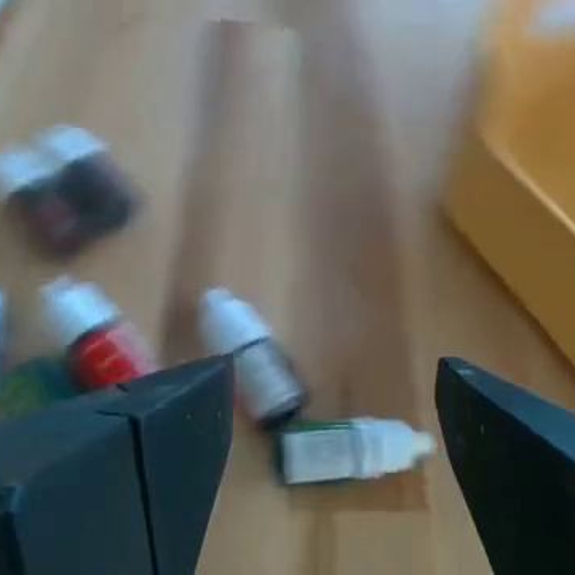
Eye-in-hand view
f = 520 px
<question>Which direction should the gripper move sideways to give the red bottle @ (109, 350) a wide berth?</question>
<answer>Right.</answer>
<question>is the red bottle @ (109, 350) left or right of the white cap @ (232, 326) in this picture?</question>
<answer>Left.</answer>
<question>Does 0.028m of forward motion overshoot the red bottle @ (109, 350), in terms of where the gripper's fingertips end up?</question>
<answer>No.</answer>
